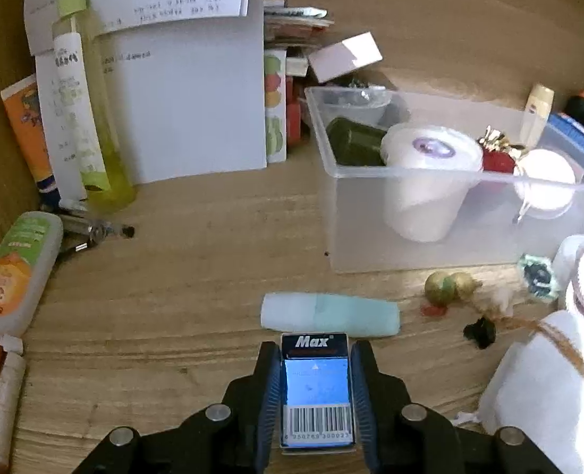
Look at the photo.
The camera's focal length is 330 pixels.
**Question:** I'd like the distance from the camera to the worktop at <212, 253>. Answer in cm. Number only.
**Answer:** 21.3

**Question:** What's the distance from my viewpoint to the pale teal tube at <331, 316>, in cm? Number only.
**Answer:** 15.8

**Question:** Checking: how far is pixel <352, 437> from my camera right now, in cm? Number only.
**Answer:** 9.4

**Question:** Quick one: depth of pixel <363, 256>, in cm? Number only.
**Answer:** 18.7

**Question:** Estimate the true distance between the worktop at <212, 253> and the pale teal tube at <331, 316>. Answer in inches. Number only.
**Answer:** 3.8

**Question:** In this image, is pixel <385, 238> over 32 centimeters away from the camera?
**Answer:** No.

